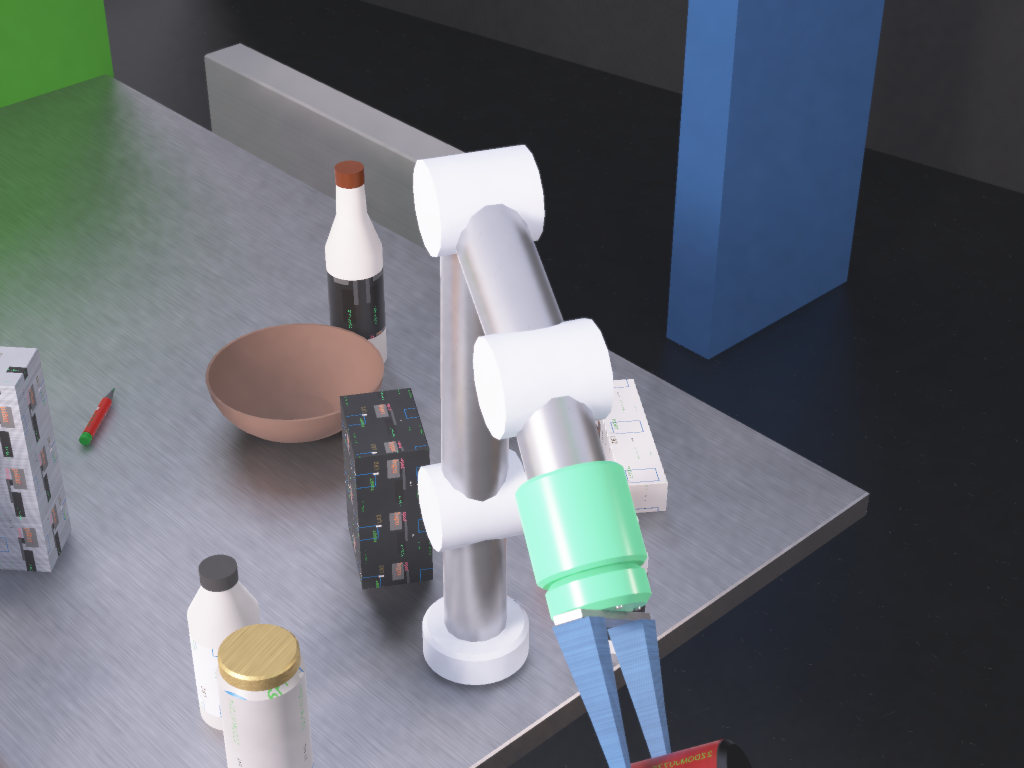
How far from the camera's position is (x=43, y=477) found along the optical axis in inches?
59.01

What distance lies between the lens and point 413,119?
3999 millimetres

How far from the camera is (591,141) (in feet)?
12.809

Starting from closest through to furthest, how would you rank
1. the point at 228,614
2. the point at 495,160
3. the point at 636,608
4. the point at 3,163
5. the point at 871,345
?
the point at 636,608
the point at 495,160
the point at 228,614
the point at 3,163
the point at 871,345

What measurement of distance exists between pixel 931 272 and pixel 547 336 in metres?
2.457

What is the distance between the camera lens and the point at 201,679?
1.348m

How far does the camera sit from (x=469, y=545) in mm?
1349

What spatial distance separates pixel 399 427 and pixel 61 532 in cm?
34.6

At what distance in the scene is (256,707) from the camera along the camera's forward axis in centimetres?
124.1

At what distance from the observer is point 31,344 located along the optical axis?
1853mm

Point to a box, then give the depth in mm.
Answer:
[385,487], 1456 mm

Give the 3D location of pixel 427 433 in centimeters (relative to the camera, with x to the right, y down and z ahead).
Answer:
(-8.7, 5.1, 171.6)

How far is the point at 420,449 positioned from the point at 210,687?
0.876 ft

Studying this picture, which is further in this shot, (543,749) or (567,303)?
(567,303)

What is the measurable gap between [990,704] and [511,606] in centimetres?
119.8

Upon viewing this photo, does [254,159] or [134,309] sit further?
[254,159]

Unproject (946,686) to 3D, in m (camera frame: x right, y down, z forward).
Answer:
(0.629, 0.438, 2.422)

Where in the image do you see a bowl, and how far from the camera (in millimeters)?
(292,379), 1779 millimeters

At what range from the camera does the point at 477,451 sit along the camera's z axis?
1292 millimetres
